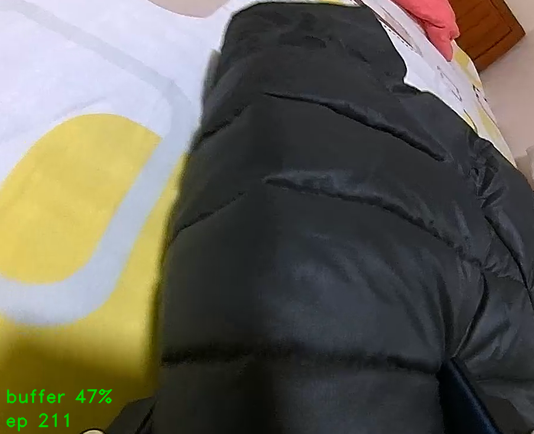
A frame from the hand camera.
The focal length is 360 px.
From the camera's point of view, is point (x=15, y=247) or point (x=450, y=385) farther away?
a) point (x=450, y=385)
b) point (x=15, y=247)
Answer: b
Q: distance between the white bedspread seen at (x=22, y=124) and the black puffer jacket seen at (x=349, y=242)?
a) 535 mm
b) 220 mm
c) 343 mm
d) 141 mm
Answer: d
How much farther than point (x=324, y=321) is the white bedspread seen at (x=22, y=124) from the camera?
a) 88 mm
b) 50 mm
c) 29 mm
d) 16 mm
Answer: b
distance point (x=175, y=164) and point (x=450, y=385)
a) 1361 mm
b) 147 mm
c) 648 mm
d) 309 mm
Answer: b
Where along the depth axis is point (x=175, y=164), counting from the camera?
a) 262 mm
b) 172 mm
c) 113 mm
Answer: b
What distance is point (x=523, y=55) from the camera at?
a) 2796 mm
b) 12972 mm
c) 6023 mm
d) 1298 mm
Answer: d
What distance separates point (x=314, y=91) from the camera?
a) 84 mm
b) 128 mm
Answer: b
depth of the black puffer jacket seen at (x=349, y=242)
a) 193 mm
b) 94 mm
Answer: b
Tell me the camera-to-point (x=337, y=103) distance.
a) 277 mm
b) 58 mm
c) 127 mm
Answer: c
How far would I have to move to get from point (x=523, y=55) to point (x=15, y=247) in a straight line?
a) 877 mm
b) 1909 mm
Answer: b
